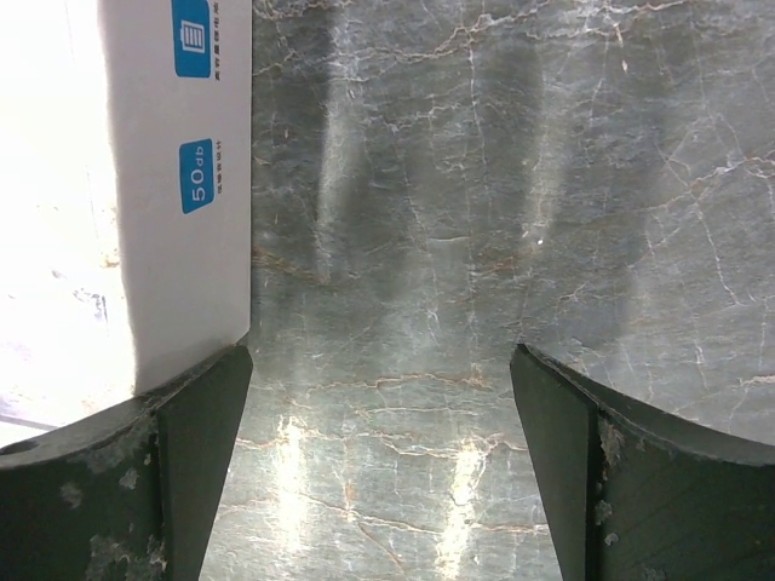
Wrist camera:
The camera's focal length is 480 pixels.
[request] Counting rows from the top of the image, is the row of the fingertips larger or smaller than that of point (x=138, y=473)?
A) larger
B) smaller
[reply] B
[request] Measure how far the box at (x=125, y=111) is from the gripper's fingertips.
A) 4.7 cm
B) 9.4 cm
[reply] B
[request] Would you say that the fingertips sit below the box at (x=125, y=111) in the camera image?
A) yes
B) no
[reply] A
